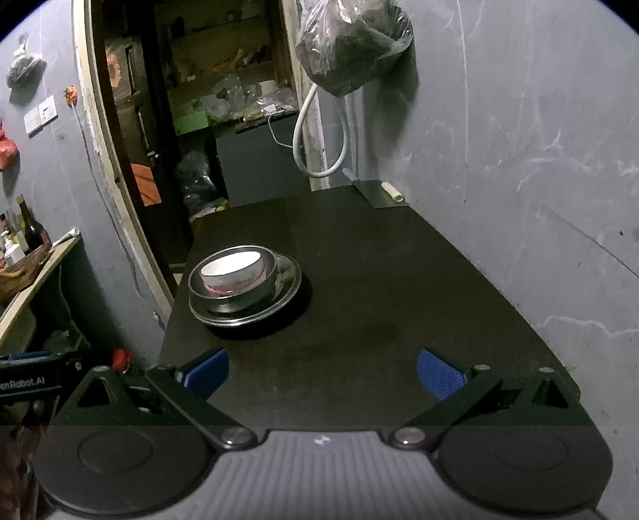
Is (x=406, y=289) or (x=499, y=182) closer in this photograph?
(x=499, y=182)

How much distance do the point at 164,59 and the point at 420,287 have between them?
2217mm

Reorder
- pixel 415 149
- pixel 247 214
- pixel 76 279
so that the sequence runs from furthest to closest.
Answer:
pixel 76 279
pixel 247 214
pixel 415 149

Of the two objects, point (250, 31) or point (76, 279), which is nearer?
point (76, 279)

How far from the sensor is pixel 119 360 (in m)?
1.048

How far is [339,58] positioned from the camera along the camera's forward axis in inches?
17.17

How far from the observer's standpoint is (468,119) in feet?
1.126

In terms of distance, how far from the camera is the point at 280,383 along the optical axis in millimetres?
304

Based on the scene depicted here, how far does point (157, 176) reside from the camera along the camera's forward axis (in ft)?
4.937

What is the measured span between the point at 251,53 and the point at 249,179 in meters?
1.144

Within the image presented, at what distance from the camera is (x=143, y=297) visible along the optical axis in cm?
107.9

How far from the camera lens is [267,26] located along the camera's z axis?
1.473 meters

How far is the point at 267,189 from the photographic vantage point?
4.445 feet

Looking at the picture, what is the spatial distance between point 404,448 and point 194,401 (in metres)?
0.054

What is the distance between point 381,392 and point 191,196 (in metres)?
1.809

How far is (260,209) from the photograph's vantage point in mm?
704

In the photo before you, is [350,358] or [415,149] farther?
[415,149]

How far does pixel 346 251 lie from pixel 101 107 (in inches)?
38.86

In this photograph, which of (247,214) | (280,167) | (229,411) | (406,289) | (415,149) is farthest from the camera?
(280,167)

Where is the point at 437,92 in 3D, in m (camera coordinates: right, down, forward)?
(0.184, -0.303, 0.389)

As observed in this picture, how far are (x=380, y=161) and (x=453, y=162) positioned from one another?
33.7cm

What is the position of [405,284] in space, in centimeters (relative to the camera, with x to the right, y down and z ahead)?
(11.5, 0.9, 41.3)

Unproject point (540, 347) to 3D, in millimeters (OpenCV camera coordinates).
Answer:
(260, 84, 281)
